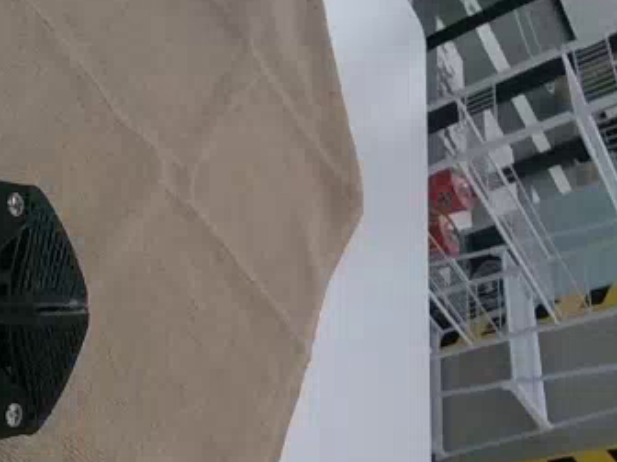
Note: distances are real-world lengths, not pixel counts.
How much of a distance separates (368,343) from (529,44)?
748.7 cm

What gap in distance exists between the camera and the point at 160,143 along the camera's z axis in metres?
0.463

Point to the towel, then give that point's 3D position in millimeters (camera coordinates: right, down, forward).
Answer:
[157,147], at (-94, -51, 459)

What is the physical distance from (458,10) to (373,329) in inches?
200.04

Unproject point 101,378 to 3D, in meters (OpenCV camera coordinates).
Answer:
(-0.102, 0.073, 0.353)

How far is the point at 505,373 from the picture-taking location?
247.9 cm

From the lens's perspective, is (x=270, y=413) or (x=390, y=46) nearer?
(x=270, y=413)

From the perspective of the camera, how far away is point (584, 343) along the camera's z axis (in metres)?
2.459

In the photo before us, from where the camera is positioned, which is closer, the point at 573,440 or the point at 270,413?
the point at 270,413

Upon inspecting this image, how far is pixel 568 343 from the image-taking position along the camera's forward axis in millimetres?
2494

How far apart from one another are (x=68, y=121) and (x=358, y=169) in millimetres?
378

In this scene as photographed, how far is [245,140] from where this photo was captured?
55.3 centimetres

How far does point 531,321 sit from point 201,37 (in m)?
2.064

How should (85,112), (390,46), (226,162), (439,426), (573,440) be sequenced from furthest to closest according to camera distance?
(439,426) > (573,440) > (390,46) > (226,162) > (85,112)

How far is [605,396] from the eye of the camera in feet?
7.519

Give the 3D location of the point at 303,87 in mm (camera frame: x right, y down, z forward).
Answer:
(-4, -130, 678)

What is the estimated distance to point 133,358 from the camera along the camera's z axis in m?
0.377

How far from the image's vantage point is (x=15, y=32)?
1.284 ft
